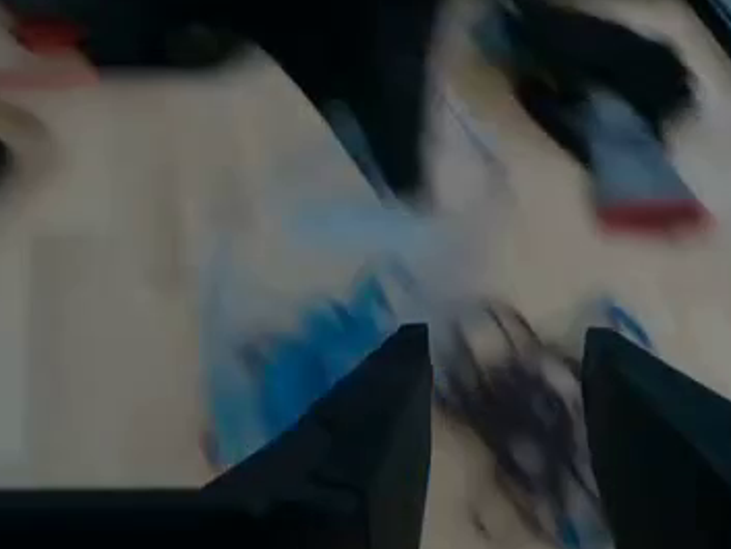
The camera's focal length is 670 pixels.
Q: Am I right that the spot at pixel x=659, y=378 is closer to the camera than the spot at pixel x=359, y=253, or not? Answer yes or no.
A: yes
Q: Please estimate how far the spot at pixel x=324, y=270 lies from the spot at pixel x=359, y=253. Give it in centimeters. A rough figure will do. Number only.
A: 3
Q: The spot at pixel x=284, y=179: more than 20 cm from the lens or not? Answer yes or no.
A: yes
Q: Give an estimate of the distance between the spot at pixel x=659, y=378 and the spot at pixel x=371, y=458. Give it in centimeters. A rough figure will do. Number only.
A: 4
